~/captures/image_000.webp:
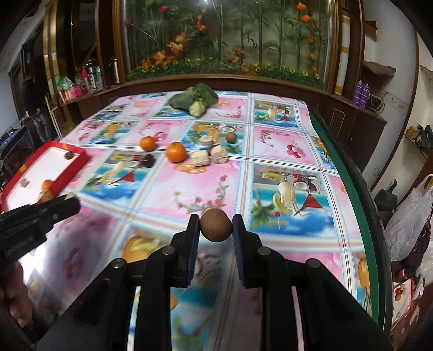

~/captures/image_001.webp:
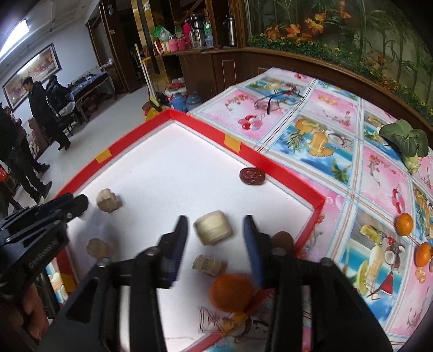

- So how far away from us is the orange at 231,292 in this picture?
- 95 millimeters
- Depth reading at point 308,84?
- 343 millimeters
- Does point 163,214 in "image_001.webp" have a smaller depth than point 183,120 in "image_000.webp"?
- yes
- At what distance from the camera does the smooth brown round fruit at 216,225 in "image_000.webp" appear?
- 105 millimeters
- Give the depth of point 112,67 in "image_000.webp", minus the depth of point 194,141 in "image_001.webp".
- 909 millimeters
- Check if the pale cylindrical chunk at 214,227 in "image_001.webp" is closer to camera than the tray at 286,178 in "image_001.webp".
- yes
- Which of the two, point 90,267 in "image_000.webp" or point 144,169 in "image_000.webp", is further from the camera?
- point 144,169 in "image_000.webp"
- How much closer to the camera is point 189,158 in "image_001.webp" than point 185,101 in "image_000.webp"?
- 194 millimeters
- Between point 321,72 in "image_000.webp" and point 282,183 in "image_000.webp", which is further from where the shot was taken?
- point 321,72 in "image_000.webp"
